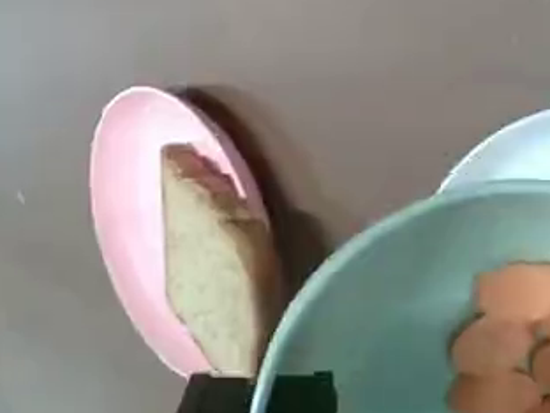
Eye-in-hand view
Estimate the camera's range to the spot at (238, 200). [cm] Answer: About 36.9 cm from the camera.
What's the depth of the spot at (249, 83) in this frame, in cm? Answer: I'd estimate 38.9 cm.
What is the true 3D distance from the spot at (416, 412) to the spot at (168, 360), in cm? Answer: 33.3 cm or so.
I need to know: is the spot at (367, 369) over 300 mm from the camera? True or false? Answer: false
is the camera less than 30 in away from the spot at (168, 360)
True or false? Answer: true
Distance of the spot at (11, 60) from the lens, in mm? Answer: 643 mm.
